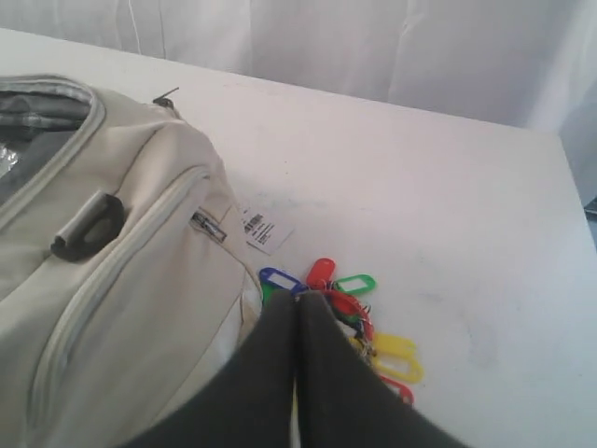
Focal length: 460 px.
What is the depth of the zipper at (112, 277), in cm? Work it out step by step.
True size: about 14.9 cm
Opposite edges: (30, 401), (180, 175)
Size in the image = sqrt((180 - 30)^2 + (401 - 175)^2) = 271 px
Depth = focal length * true size / size in the image = 460 * 14.9 / 271 = 25.3 cm
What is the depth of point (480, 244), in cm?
52.6
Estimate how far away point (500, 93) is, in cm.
72.8
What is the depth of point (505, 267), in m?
0.50
